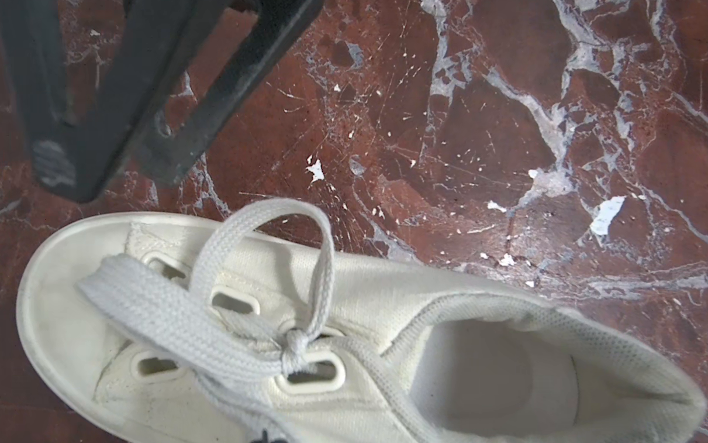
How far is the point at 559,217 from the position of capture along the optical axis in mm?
243

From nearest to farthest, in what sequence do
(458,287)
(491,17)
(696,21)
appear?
1. (458,287)
2. (491,17)
3. (696,21)

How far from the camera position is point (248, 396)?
126mm

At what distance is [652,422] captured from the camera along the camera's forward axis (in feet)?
0.419

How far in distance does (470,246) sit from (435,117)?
73 mm

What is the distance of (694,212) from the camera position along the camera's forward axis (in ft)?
0.843

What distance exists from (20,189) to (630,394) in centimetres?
28.5

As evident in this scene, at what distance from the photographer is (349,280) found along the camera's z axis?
142 millimetres

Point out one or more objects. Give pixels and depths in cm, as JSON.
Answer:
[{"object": "small knot", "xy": [292, 345], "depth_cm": 12.6}]

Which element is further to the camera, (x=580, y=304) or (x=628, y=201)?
(x=628, y=201)

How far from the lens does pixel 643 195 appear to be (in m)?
0.255

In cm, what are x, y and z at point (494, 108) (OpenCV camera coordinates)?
(7.8, -6.1, 25.6)

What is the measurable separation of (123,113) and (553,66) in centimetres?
26.4

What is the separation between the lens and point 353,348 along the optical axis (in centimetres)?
12.4

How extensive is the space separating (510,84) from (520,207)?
0.072m

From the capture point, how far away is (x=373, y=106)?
0.801 ft

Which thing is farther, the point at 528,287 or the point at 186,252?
the point at 528,287

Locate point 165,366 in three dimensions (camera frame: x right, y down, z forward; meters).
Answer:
(-0.075, 0.054, 0.143)
